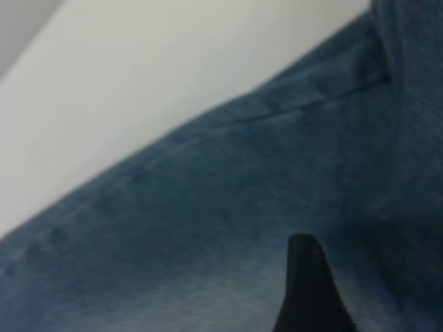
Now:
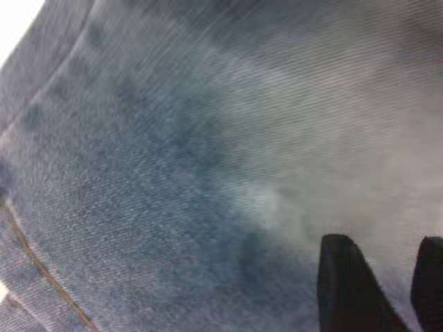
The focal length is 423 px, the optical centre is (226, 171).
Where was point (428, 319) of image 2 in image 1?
on the gripper
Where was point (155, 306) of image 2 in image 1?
out of view
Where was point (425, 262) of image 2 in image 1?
on the gripper
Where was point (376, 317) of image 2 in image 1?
on the gripper
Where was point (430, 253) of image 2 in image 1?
on the gripper
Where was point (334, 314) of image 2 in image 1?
on the gripper
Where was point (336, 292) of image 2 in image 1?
on the gripper
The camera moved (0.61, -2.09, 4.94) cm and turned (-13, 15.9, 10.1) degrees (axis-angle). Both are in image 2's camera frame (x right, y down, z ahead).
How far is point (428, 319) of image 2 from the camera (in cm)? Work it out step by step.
Match in image 1: it moves with the camera, so can't triangulate
Estimated depth: about 12.1 cm
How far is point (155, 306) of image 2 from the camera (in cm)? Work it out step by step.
Match in image 1: out of view, so can't triangulate
Estimated depth: about 16.4 cm
